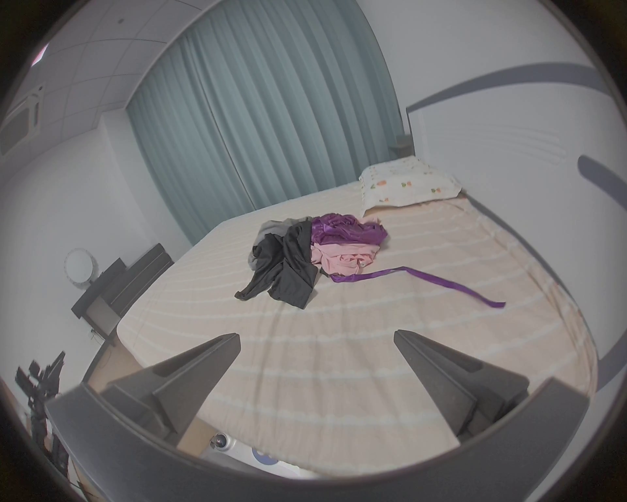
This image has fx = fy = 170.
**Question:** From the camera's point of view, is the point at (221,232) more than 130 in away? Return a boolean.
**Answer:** false

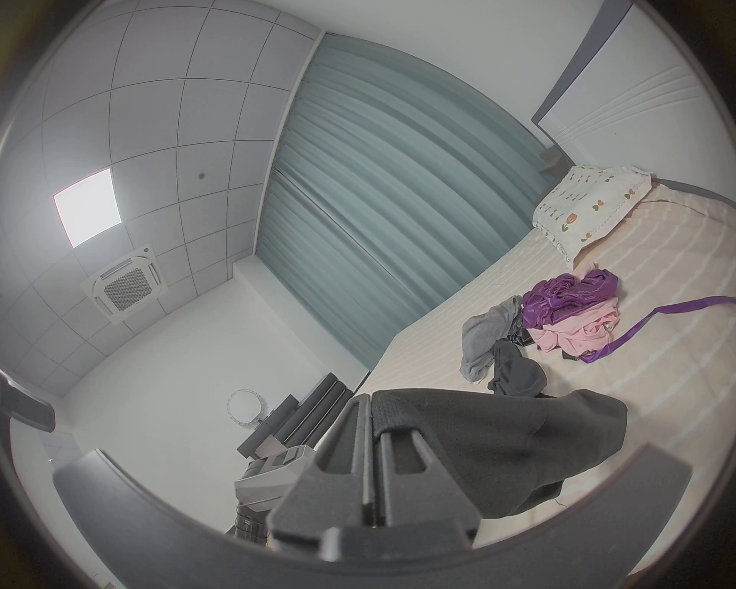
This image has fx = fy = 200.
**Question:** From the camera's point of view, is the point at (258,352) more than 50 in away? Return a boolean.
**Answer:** true

